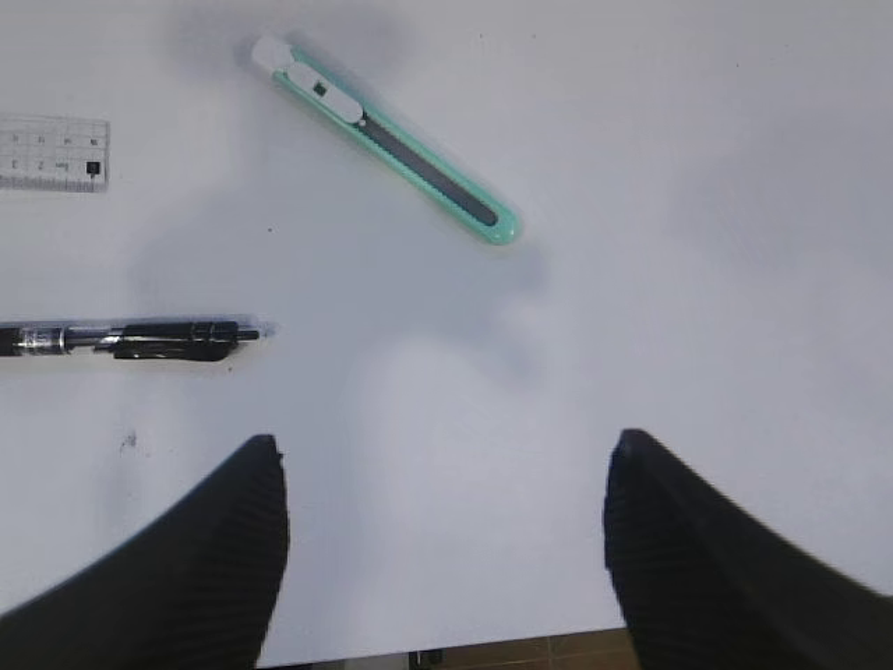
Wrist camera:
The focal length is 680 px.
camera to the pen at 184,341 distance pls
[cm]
27.2 cm

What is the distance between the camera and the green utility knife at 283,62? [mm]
273 mm

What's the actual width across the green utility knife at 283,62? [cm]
1.4 cm

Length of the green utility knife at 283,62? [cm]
12.9 cm

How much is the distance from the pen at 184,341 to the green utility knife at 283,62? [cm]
11.7 cm

